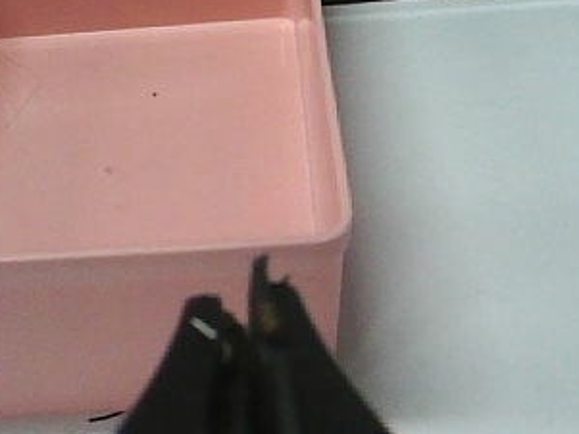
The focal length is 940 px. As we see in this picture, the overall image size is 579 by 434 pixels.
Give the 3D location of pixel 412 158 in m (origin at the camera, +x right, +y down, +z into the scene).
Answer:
(0.066, -0.032, 0.515)

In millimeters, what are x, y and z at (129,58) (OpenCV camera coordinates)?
(-101, -100, 591)

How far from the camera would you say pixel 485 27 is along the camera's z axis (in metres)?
0.601

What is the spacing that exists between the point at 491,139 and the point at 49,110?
25.6 cm

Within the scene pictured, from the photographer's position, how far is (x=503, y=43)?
1.928 feet

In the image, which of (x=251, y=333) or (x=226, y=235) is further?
(x=226, y=235)

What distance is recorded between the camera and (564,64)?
570 mm

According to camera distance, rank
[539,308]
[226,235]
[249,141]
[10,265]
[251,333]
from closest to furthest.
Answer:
1. [251,333]
2. [10,265]
3. [539,308]
4. [226,235]
5. [249,141]

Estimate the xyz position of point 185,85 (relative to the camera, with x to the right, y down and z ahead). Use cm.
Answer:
(-6.3, -8.0, 56.8)

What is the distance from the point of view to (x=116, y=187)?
1.654 feet

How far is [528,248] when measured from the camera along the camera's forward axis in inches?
18.31

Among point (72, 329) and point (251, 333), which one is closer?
point (251, 333)

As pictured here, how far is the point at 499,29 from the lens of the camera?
0.598 m

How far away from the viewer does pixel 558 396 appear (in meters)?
0.406

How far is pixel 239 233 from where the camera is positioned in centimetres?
47.7

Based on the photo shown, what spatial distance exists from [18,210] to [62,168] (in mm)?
37

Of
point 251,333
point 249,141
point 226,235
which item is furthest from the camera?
point 249,141

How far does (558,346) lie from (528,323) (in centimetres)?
1.6

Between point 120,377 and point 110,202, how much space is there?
0.437 feet

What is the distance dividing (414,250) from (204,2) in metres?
0.238

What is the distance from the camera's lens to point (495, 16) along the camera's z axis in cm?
61.1

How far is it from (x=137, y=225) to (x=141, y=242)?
1.3 cm
